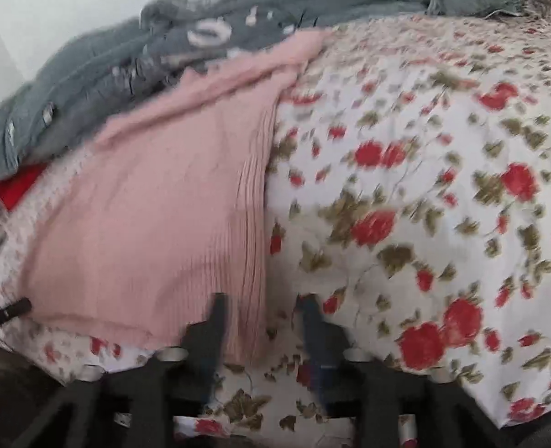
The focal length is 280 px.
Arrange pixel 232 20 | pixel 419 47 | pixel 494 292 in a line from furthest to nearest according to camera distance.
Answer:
pixel 232 20
pixel 419 47
pixel 494 292

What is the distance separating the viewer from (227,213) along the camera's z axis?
0.159 meters

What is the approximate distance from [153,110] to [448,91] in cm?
36.9

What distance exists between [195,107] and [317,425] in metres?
0.348

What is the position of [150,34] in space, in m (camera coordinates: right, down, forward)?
(-0.298, -0.465, 0.523)

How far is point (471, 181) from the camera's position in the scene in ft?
0.368

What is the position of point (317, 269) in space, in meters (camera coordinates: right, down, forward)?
(0.020, 0.022, 0.132)

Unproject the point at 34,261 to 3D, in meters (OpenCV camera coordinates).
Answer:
(-0.288, 0.044, 0.244)

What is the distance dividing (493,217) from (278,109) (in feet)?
0.564

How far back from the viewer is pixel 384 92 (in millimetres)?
168

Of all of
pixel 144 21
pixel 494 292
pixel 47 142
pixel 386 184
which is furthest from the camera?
pixel 47 142

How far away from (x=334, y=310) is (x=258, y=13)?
56.7 centimetres

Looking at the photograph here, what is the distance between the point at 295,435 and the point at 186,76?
1.883 ft

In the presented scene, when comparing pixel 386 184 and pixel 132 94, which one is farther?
pixel 132 94

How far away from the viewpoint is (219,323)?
9.3 cm

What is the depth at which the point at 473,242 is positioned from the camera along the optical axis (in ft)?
0.339

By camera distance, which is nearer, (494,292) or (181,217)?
(494,292)

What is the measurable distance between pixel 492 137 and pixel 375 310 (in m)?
0.112

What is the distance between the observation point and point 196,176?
19.8 cm

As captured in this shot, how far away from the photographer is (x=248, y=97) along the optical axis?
0.264m

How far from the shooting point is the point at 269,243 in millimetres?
145

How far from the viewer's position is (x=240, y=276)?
0.138 metres

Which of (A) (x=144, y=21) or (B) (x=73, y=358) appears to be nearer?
(B) (x=73, y=358)
